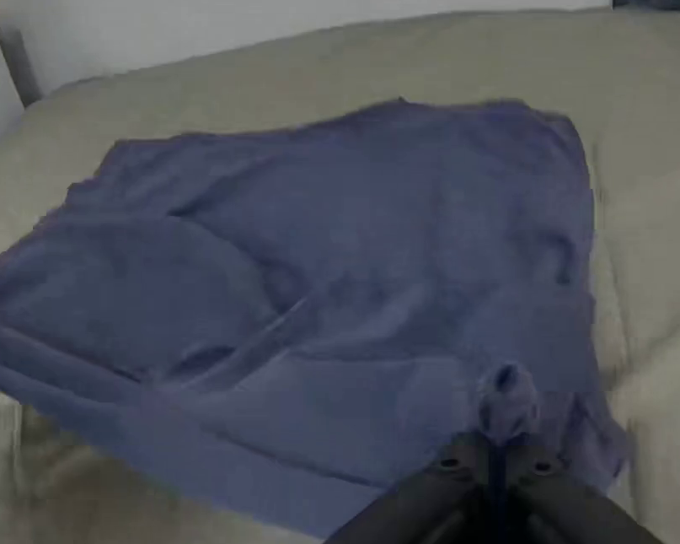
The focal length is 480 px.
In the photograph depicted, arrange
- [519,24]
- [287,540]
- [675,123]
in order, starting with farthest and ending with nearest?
[519,24] → [675,123] → [287,540]

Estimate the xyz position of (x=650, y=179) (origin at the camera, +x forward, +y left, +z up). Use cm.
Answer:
(33.9, -26.0, 7.8)

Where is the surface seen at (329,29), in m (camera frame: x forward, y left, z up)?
(1.021, 0.052, 0.544)

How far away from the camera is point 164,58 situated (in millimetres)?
1263

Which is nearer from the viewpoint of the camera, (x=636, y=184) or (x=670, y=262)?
(x=670, y=262)

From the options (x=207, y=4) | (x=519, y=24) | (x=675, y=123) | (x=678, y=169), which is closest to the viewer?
(x=678, y=169)

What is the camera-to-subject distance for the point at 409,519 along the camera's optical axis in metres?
0.077

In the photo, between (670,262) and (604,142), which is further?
(604,142)

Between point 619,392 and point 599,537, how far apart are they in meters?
0.205

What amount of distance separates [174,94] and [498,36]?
2.051ft

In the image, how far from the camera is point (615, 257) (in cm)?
29.6

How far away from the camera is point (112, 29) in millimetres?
1246

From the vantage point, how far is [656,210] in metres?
0.313

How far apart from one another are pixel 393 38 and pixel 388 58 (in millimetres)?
149

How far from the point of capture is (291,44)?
3.233 feet

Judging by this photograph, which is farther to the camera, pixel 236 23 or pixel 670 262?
pixel 236 23

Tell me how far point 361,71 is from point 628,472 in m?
0.674

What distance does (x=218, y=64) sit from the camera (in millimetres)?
1010

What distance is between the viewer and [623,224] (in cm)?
31.4

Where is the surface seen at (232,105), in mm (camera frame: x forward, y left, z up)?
(723, 180, 249)

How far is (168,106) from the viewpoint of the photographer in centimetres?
83.1

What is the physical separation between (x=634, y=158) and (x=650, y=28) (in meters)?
0.504

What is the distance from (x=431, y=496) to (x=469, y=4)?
1.100 meters
